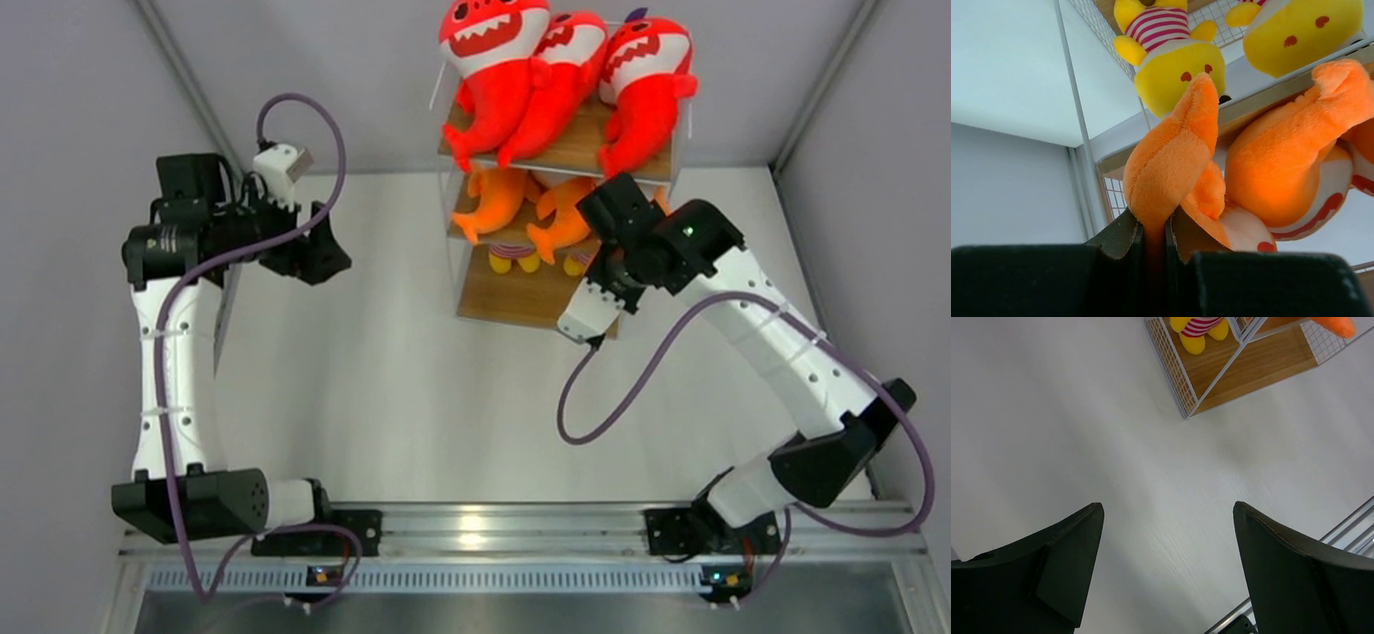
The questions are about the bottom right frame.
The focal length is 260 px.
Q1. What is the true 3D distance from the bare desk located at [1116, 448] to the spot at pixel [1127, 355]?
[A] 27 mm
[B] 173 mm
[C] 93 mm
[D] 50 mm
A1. B

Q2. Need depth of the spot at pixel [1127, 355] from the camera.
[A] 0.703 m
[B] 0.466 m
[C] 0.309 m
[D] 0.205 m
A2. B

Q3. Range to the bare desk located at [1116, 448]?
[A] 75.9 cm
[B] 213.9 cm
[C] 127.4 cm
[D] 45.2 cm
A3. D

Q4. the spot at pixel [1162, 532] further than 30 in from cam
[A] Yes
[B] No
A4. B

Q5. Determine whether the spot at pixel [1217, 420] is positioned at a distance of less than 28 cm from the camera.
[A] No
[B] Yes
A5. A

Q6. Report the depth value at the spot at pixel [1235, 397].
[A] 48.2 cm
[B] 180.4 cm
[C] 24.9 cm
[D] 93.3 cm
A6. A

